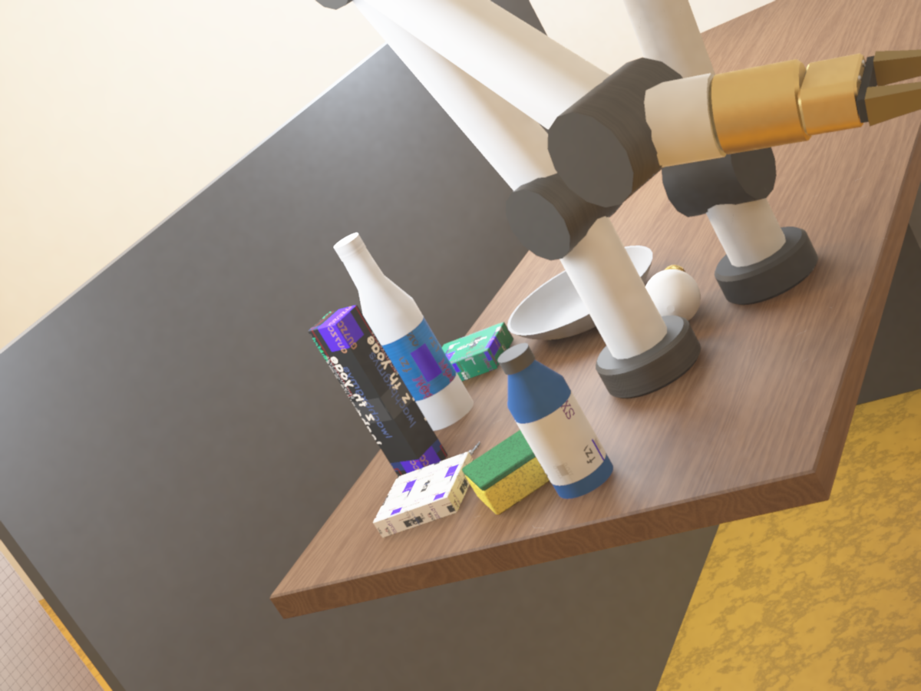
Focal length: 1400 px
As the crow flies, the bulb at 675,292 to the bottle at 554,424 is 28cm.
Between the spot at pixel 385,434 and the bottle at 554,424, the more distant from the lens is the spot at pixel 385,434.
Between the box at 478,351 and the spot at pixel 678,370, the one that comes first in depth is the spot at pixel 678,370.
Comparing how far the spot at pixel 900,464 and the spot at pixel 506,447 are from the camera, the farther is the spot at pixel 900,464.
Seen from the camera, the bulb at 675,292 lies at a depth of 143cm.
The spot at pixel 394,524 has a depth from the camera of 136cm.
